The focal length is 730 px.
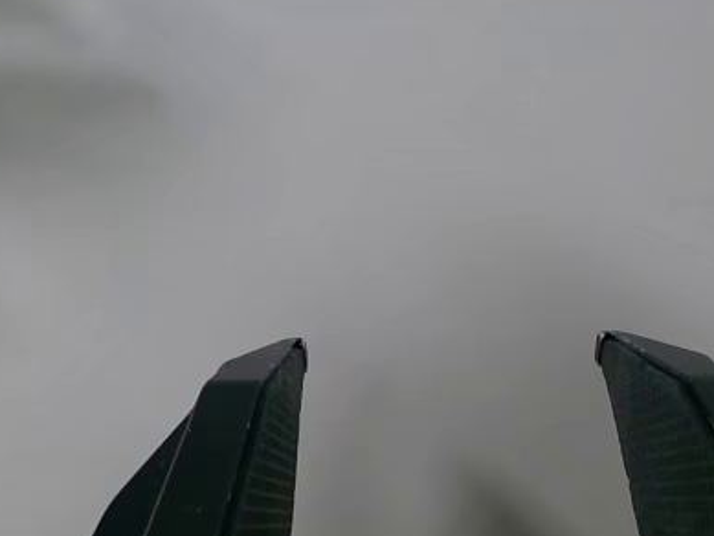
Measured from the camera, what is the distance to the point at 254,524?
69 mm

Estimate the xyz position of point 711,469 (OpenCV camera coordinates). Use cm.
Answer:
(3.4, 1.9, 6.7)

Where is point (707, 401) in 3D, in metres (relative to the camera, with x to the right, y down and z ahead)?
(0.036, 0.014, 0.071)

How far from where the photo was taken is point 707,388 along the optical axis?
0.074 m

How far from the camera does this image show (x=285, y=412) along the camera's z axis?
8.7 centimetres

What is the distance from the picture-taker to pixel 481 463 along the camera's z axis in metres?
0.124

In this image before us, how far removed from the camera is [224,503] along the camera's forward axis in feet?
0.209

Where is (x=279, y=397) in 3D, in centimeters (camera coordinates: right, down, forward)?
(-0.9, 1.5, 8.4)

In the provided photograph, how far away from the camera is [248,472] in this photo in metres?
0.068

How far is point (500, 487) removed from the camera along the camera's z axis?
0.122 metres

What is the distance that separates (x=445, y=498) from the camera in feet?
0.402

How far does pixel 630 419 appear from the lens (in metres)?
0.091
